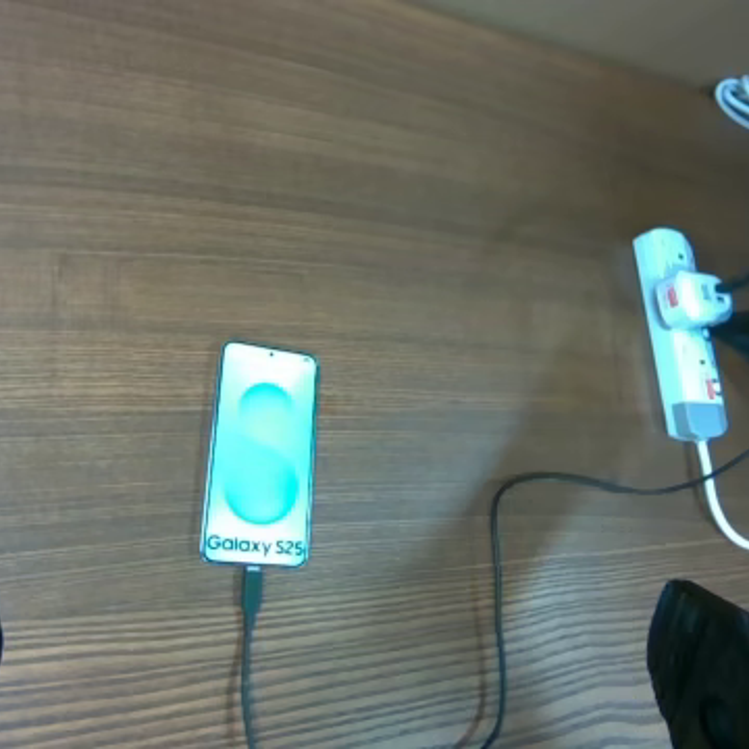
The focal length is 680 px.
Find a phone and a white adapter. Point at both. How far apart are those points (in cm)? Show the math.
Phone: pixel (261, 454), depth ~ 44.4 cm
White adapter: pixel (668, 273), depth ~ 63.8 cm
Gap in the image plane ~ 39.5 cm
Depth gap = 63.8 - 44.4 = 19.4 cm
Straight-line distance = sqrt(gap in the image plane**2 + depth gap**2) = sqrt(39.5**2 + 19.4**2) = 44.0 cm
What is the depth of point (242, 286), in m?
0.477
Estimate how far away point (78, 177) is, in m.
0.446
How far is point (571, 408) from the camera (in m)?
0.578
